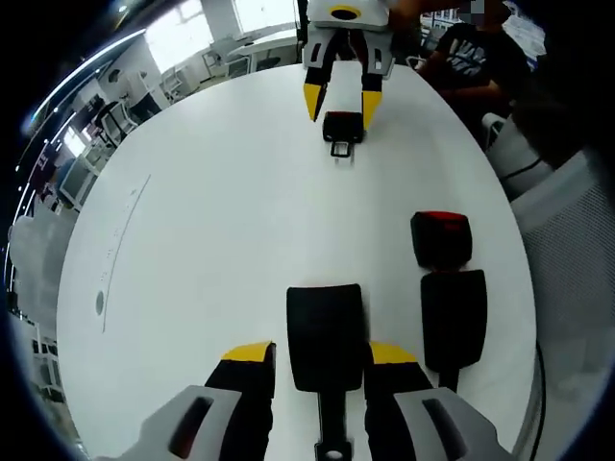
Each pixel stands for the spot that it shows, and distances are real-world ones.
[request] how far away is point (329, 219) from point (245, 269)
[reply] Approx. 8.8 centimeters
[request] What distance is point (471, 166) from the camera at?
[reply] Approx. 19.8 centimeters
[request] quick q: point (173, 309) farther from cam than point (147, 214)? Reply YES or NO.
[reply] NO
